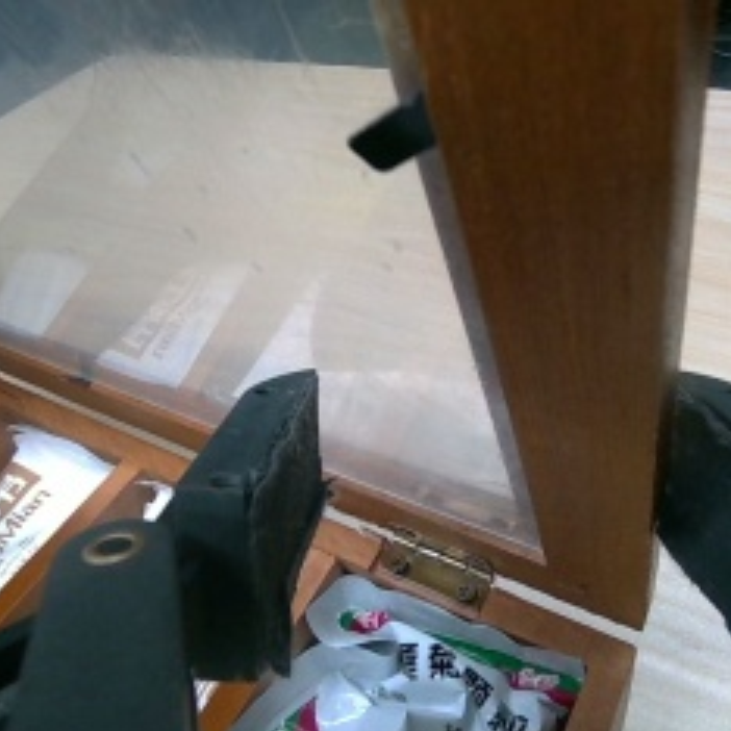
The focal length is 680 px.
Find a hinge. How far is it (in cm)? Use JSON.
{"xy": [429, 563], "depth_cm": 14.4}
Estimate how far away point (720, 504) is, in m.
0.076
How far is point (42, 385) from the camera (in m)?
0.203
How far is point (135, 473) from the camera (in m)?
0.174
